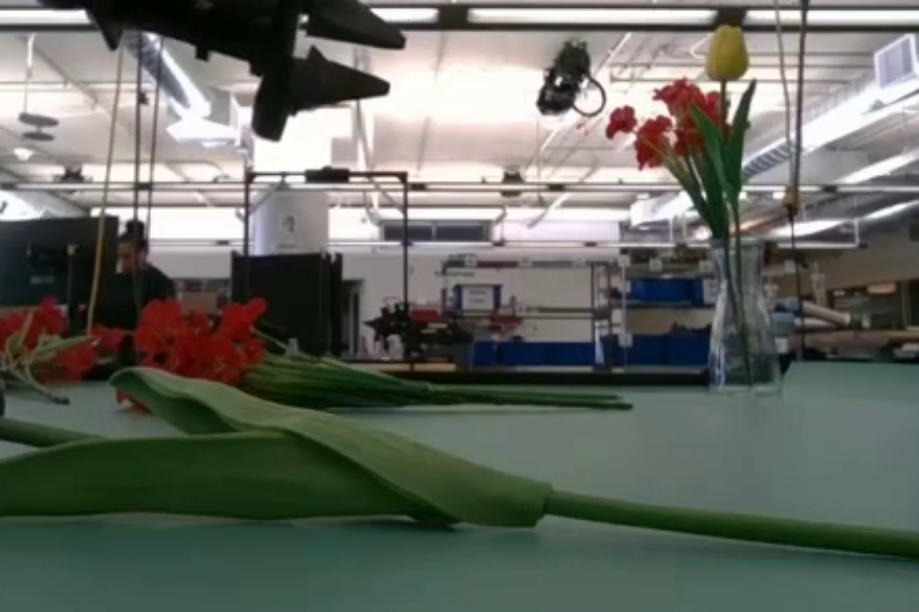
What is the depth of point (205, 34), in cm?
48.8
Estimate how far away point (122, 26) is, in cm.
50.2
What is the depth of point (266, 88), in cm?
55.2
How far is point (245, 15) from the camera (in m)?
0.479
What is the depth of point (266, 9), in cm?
48.0
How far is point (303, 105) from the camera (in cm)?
53.3
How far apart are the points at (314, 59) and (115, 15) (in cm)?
14.9
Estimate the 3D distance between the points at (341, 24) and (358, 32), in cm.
1.4
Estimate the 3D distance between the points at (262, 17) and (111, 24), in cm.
10.6
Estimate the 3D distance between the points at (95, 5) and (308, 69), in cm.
15.8
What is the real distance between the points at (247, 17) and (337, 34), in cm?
6.5
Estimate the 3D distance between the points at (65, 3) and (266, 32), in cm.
15.2
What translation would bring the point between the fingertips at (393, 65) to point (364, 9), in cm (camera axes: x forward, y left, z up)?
-3.2, 2.2, 3.0
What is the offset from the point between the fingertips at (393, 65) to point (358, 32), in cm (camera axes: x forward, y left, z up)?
-4.3, 2.6, 1.0
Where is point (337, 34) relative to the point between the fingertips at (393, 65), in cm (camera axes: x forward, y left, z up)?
-4.4, 4.1, 0.8
